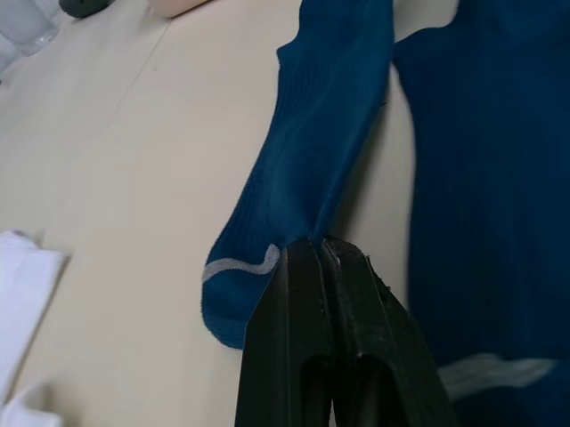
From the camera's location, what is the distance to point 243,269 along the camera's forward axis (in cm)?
12.9

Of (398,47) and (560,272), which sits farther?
(398,47)

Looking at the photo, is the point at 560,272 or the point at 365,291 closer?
the point at 365,291

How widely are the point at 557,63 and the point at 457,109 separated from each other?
0.128 feet

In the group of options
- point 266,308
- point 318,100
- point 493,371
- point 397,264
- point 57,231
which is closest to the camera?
point 266,308

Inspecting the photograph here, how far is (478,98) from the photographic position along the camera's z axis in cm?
14.2

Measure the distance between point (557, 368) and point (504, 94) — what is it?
0.101 metres

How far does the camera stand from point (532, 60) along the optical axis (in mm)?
141

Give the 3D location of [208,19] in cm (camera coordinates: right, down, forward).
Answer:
(-7.0, -18.4, 33.6)

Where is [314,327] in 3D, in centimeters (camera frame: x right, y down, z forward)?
(0.6, 2.0, 6.1)

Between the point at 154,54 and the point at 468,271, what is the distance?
350mm

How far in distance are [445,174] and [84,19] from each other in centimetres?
67.1

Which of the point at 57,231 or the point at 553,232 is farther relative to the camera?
the point at 57,231

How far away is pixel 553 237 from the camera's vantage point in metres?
0.101

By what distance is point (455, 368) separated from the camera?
0.313ft

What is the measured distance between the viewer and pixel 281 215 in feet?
0.408

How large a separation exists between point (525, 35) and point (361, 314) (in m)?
0.157

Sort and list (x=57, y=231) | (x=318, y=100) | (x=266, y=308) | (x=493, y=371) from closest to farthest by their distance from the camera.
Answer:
(x=266, y=308)
(x=493, y=371)
(x=318, y=100)
(x=57, y=231)

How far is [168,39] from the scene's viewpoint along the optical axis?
0.355 meters

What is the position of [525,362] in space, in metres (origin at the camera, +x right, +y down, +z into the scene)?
(0.064, 0.040, 0.091)

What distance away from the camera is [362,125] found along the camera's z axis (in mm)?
151

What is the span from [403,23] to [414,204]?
0.125m

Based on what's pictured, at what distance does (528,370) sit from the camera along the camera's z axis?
9.0 cm
